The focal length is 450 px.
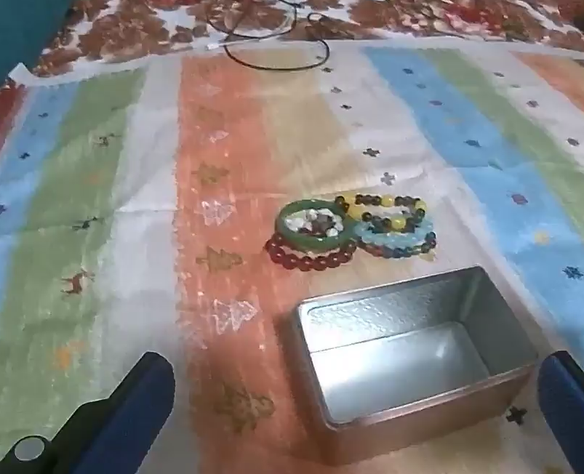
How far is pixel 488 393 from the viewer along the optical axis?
9.62 inches

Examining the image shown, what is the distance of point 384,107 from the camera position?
600mm

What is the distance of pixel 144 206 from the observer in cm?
45.0

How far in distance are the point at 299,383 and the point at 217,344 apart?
0.069 meters

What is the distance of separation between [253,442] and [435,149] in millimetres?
405

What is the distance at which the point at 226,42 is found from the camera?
77.0cm

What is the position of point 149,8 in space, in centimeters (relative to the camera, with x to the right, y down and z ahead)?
(-33.1, -49.8, 86.4)

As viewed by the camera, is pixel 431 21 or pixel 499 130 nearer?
pixel 499 130

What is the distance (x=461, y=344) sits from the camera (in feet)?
1.065

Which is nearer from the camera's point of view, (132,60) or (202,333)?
(202,333)

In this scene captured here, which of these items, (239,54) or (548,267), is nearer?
(548,267)

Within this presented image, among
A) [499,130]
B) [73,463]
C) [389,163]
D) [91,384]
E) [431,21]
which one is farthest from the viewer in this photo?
[431,21]

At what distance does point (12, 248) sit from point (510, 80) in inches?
31.76

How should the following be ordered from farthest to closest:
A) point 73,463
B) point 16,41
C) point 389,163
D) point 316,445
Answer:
point 16,41
point 389,163
point 316,445
point 73,463

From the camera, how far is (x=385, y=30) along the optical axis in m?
0.832

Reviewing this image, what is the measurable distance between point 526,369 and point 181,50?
2.471 ft

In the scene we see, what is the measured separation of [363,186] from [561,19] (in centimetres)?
92.1

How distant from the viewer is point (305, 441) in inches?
10.85

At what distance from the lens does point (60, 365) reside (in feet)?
1.036

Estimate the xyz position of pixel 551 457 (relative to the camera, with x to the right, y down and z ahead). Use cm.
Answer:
(17.5, 15.7, 24.6)

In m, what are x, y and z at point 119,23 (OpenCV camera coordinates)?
(-0.382, -0.447, 0.830)

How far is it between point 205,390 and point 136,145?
348 mm

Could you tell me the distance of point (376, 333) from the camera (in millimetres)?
325
